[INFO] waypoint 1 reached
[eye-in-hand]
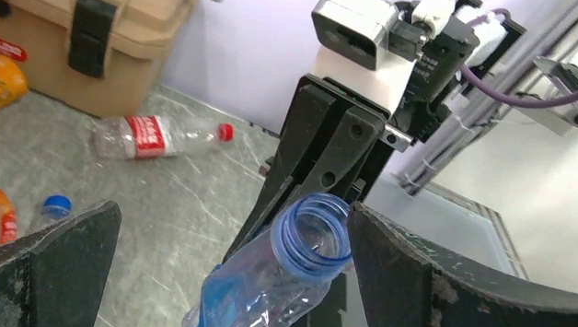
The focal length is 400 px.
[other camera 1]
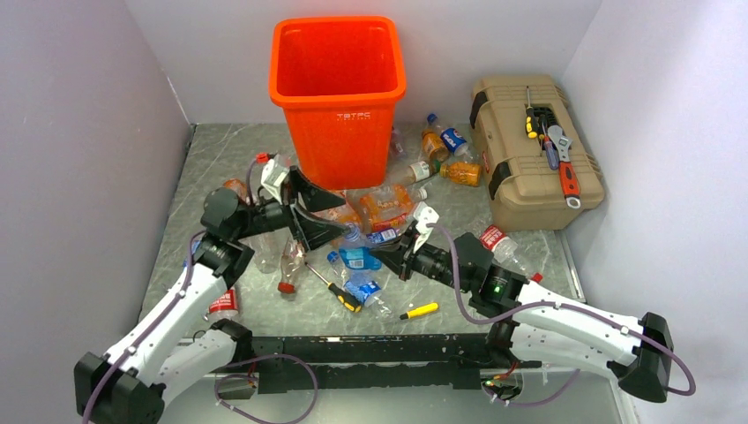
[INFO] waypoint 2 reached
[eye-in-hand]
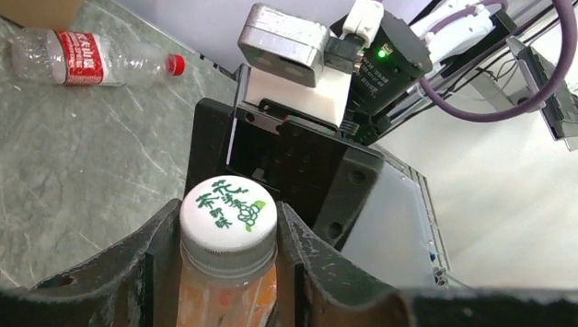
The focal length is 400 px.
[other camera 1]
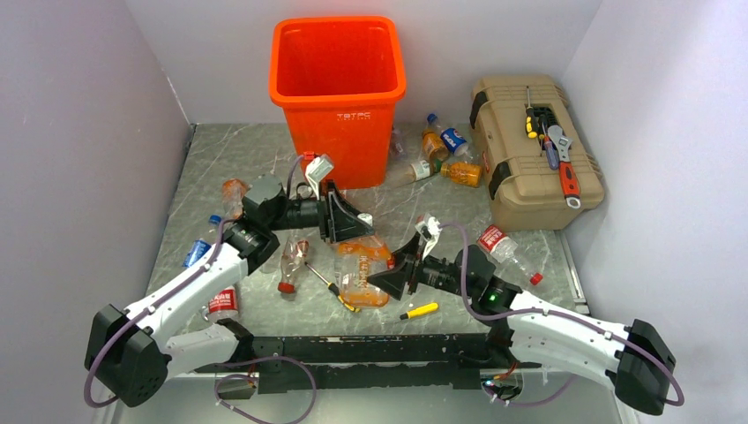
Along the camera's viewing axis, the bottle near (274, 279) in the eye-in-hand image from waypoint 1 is one hundred sixty-eight millimetres out.
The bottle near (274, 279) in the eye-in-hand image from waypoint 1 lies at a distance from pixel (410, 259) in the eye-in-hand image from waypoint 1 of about eighty-five millimetres.
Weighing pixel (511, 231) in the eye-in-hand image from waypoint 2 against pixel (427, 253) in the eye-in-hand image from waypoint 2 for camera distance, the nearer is pixel (427, 253) in the eye-in-hand image from waypoint 2.
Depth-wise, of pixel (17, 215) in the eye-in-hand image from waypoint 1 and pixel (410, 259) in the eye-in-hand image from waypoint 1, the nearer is pixel (410, 259) in the eye-in-hand image from waypoint 1.
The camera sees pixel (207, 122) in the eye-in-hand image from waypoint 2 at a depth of two hundred twenty-five millimetres.
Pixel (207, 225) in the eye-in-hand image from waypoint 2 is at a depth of one hundred twenty-one millimetres.
